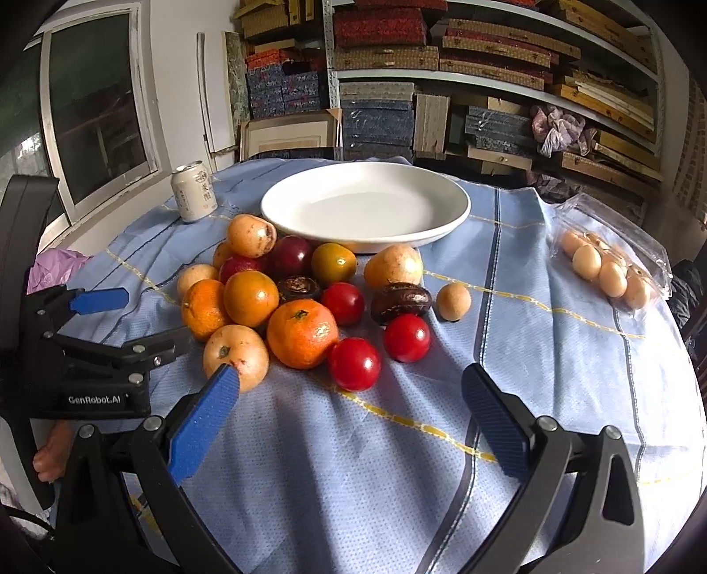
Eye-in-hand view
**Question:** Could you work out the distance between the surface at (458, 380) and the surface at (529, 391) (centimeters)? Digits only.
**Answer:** 5.8

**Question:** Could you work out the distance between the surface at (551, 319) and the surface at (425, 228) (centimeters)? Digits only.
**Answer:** 17.1

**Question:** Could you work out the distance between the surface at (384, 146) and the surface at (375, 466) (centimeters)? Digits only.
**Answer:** 148.5

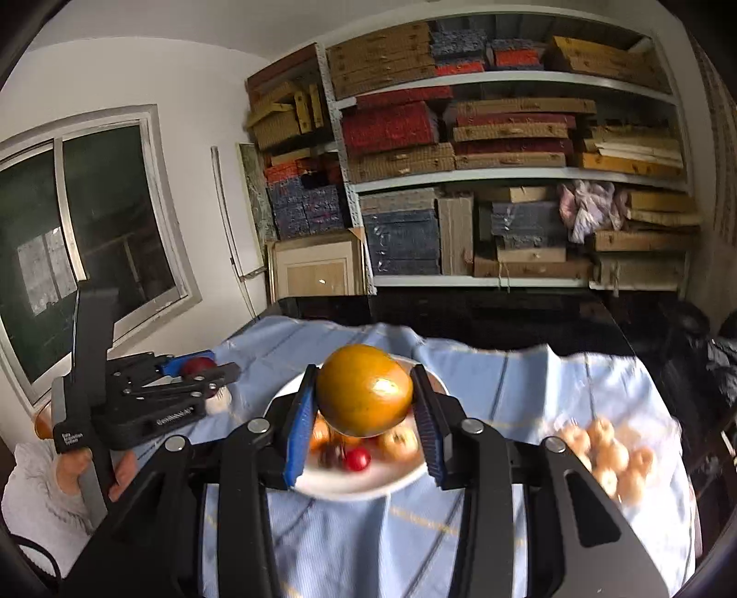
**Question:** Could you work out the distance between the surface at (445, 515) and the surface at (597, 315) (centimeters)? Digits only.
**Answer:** 53.4

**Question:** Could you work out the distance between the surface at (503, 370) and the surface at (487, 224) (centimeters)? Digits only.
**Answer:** 109.0

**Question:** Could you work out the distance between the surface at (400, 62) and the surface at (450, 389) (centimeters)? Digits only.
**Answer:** 138.3

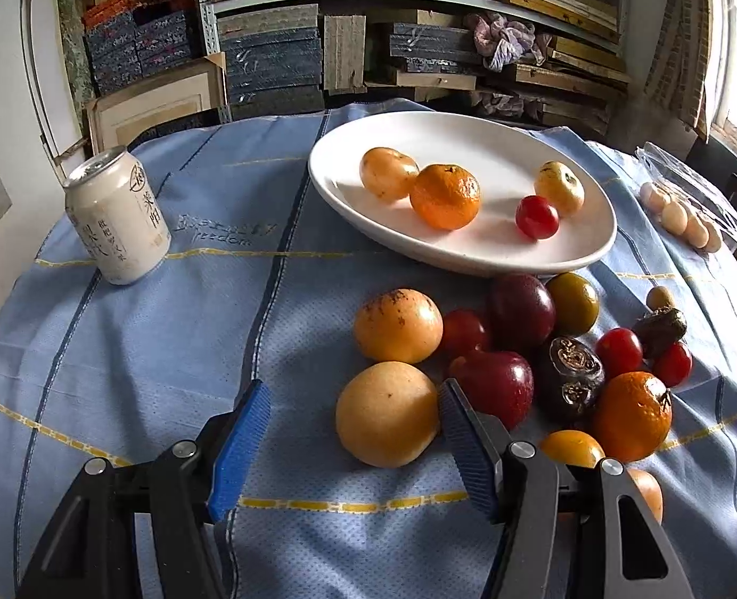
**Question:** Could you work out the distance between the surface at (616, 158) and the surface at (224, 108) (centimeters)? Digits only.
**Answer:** 125.5

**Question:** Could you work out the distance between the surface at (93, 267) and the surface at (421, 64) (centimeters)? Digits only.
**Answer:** 132.3

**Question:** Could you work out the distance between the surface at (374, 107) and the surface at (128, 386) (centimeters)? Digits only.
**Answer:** 45.3

